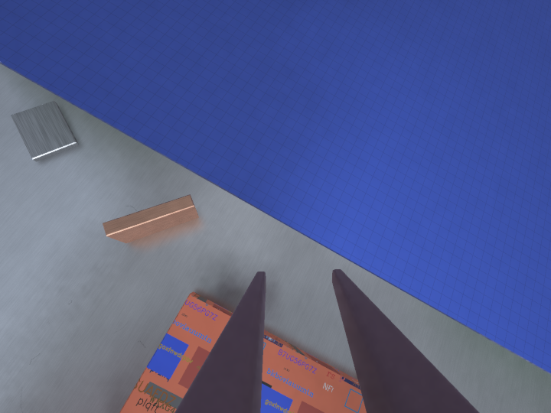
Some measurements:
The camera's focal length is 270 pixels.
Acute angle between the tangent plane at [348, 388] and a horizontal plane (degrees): 0
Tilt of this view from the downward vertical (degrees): 19
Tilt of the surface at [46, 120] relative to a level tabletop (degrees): 0
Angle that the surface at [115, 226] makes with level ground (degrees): 0
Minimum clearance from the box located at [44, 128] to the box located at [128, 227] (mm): 105
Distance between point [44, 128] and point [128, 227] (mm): 154
